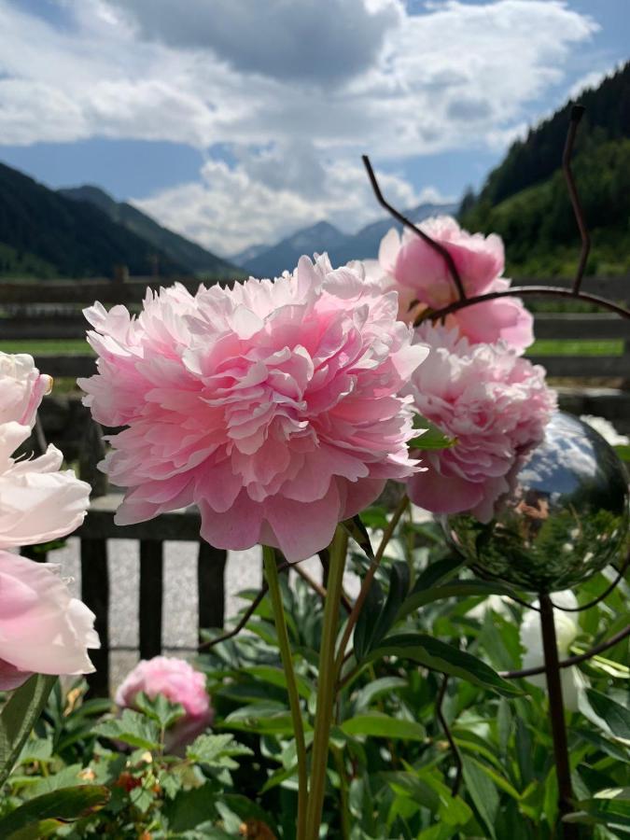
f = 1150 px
Comparing the curved metal rod at 573,195 with the pink peony flower at 256,404, the nearer to the camera is the pink peony flower.
Comparing the surface at 551,511 with the surface at 187,412, the nearer to the camera is the surface at 187,412.
Comparing the surface at 256,511 with the surface at 507,526, the nearer to the camera is the surface at 256,511.
The flower stem at 368,582 is at a depth of 24.6 in.
